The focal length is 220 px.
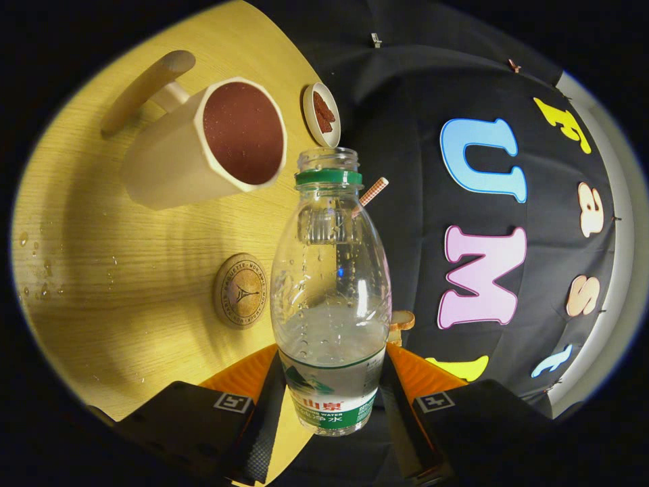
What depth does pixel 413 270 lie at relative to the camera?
0.587 meters

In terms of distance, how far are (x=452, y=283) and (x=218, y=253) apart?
1.951ft

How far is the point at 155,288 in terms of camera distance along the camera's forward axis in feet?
0.517

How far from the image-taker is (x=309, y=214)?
9.6 centimetres

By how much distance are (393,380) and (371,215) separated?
56.2cm

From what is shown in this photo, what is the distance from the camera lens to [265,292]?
277 millimetres

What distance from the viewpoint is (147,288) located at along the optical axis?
0.150m

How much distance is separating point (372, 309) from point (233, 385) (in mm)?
83

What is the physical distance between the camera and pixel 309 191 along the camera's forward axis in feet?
0.321

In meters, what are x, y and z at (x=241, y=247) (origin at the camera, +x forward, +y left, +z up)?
(0.259, 0.102, -0.005)

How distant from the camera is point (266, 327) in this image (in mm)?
270

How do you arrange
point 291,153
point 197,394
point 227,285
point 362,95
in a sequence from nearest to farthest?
1. point 197,394
2. point 227,285
3. point 291,153
4. point 362,95

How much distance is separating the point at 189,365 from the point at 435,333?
665 millimetres

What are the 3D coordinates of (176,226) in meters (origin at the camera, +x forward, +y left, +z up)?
(0.186, 0.148, 0.021)

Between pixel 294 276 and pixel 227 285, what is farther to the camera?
pixel 227 285

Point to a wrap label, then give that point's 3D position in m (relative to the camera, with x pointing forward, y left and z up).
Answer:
(335, 405), at (0.093, -0.005, -0.105)

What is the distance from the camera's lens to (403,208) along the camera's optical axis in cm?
58.3
